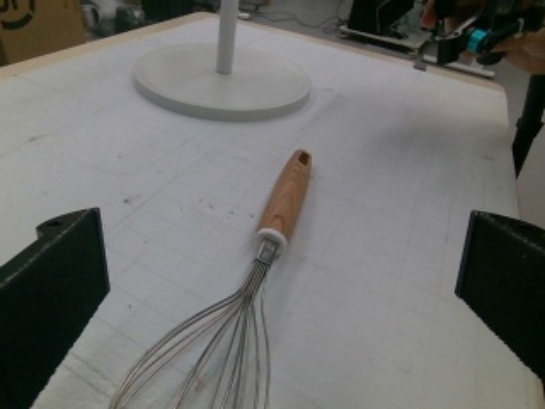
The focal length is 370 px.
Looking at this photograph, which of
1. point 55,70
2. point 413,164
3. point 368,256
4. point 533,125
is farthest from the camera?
point 533,125

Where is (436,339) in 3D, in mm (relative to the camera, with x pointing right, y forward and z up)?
(89, 208, -74)

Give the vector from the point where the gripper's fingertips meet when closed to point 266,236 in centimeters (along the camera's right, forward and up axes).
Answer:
(-0.5, 10.8, -1.1)

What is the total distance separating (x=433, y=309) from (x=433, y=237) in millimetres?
68

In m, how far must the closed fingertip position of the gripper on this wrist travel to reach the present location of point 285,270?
0.120

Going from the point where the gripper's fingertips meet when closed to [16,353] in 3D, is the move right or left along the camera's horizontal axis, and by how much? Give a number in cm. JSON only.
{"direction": "left", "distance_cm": 4.3}

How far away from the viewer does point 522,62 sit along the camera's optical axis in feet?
1.402

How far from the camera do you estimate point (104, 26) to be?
2146 mm

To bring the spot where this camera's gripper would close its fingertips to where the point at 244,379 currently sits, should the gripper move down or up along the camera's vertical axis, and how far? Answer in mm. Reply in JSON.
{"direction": "down", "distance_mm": 75}

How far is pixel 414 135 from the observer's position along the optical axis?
15.90 inches

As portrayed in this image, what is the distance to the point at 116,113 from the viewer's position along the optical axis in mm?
349

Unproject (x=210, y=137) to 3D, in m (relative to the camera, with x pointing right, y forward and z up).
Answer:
(-0.058, 0.340, 0.062)

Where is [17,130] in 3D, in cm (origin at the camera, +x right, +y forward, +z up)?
(-22.0, 30.2, 6.4)

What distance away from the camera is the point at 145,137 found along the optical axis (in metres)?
0.324

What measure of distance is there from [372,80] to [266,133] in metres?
0.237

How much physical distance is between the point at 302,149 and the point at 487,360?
19.6 centimetres

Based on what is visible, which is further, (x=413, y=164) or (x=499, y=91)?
(x=499, y=91)

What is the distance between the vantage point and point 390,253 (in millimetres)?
256

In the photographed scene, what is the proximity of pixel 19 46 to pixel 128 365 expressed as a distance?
1.795 m

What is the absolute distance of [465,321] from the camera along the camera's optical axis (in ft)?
0.726

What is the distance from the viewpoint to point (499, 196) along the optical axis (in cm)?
33.4

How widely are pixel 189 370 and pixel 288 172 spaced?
157 millimetres

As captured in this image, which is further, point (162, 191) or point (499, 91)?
point (499, 91)

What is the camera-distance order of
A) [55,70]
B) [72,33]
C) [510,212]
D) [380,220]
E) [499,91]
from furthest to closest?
[72,33], [499,91], [55,70], [510,212], [380,220]

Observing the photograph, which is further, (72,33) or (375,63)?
(72,33)

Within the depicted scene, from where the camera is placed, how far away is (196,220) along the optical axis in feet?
0.823

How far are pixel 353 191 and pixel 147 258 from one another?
17.2 cm
